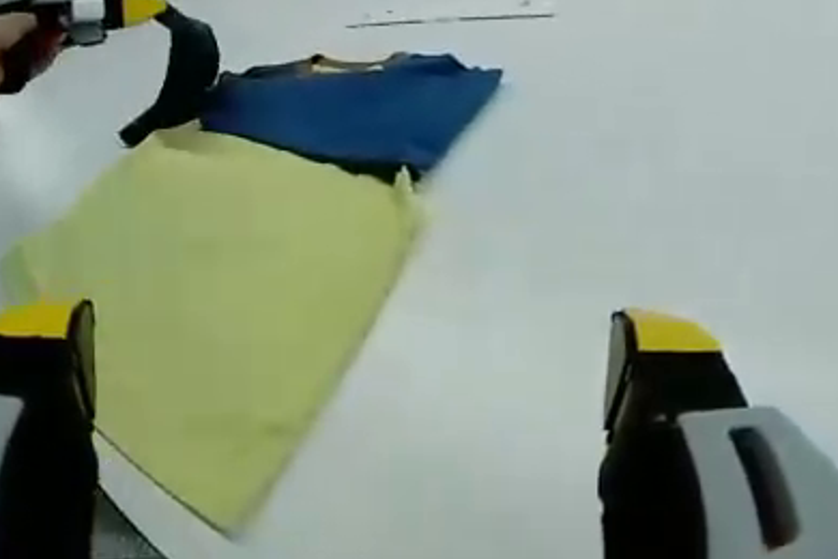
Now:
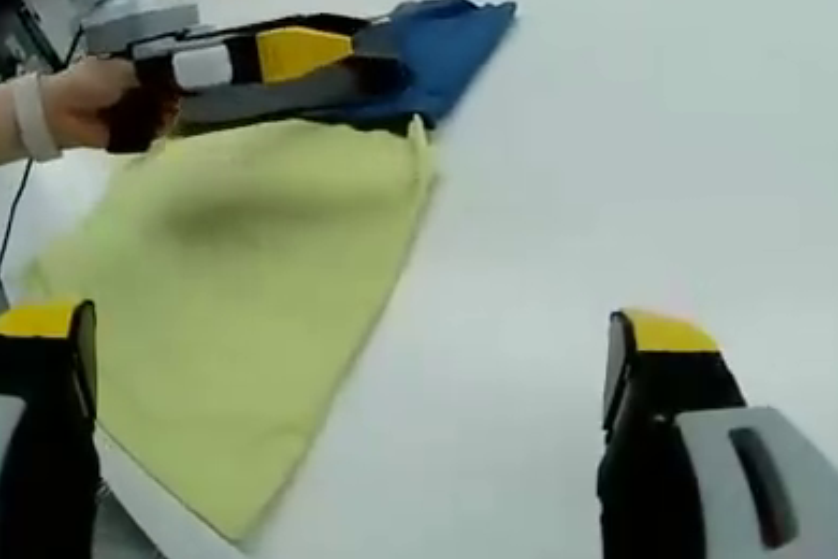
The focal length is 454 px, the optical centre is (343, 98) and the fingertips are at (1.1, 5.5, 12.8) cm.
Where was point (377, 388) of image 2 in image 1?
[364, 404]
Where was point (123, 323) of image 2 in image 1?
[109, 314]
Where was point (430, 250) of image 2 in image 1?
[417, 288]
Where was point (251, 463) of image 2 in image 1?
[239, 459]
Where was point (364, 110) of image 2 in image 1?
[352, 153]
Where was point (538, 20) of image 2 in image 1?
[525, 87]
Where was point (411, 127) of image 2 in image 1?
[398, 177]
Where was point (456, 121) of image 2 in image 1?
[442, 175]
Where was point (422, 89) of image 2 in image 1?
[410, 140]
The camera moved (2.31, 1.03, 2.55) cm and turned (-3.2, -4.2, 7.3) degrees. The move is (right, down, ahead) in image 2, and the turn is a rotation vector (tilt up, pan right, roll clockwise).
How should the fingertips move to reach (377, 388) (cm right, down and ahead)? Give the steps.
Match in image 1: (364, 404)
Lens distortion: too large to triangulate
Depth by eye ≈ 14.9 cm
Right of the camera ≈ 1.3 cm
Down from the camera ≈ 11.2 cm
From the fingertips = (right, down, depth) - fingertips = (1.3, 11.2, 14.9) - (1.1, 5.5, 12.8) = (0.2, 5.7, 2.1) cm
Would the fingertips close on that exact spot? no
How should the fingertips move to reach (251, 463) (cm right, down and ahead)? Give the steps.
Match in image 1: (239, 459)
Lens distortion: too large to triangulate
Depth by eye ≈ 13.4 cm
Right of the camera ≈ -3.6 cm
Down from the camera ≈ 14.5 cm
From the fingertips = (right, down, depth) - fingertips = (-3.6, 14.5, 13.4) - (1.1, 5.5, 12.8) = (-4.7, 9.0, 0.6) cm
Would the fingertips close on that exact spot? no
